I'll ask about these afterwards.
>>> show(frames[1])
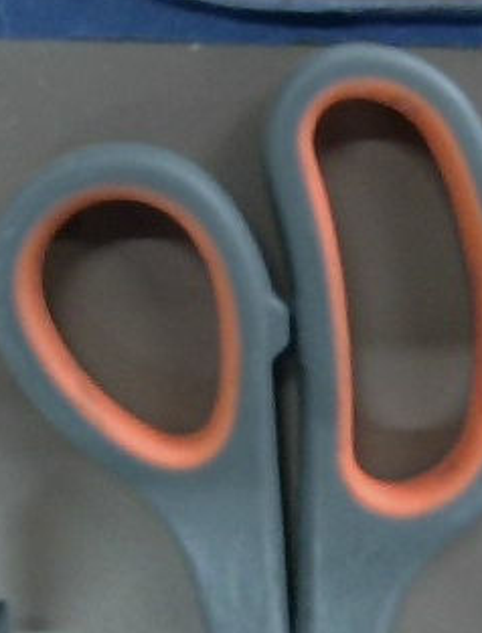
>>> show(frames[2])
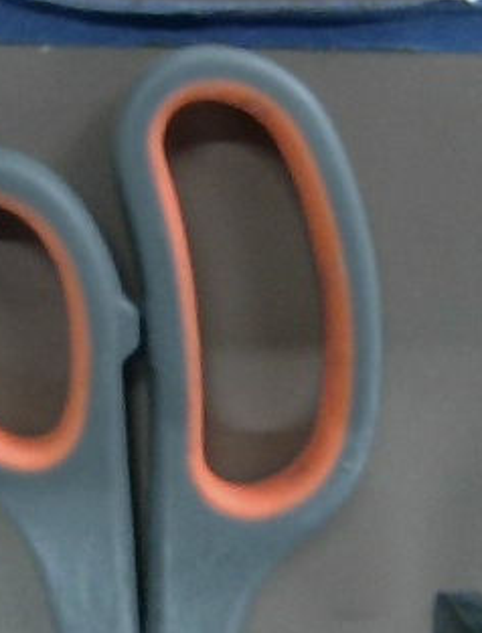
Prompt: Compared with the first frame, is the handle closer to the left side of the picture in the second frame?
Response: yes

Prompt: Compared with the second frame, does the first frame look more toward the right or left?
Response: left

